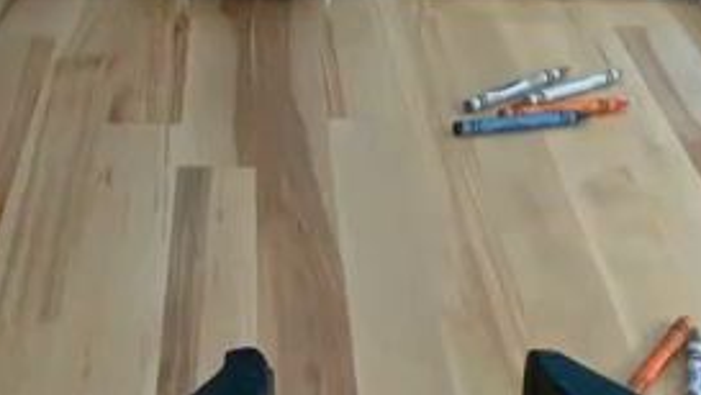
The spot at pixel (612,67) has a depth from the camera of 58.9 centimetres.
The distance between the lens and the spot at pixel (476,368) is 38.1 centimetres.
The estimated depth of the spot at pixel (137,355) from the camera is 36.9 centimetres.
